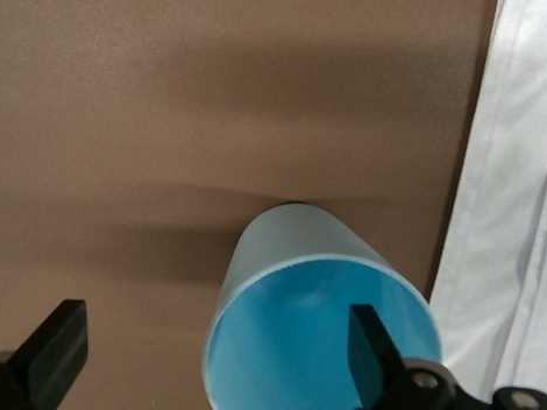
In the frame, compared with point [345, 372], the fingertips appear higher.
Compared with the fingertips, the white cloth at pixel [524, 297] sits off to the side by 15.0 cm right.
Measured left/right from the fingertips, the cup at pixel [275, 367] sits 2.2 cm right.
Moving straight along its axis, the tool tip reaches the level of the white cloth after 6.0 cm.
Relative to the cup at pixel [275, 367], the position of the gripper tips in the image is higher.
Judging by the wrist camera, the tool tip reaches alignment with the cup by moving down.
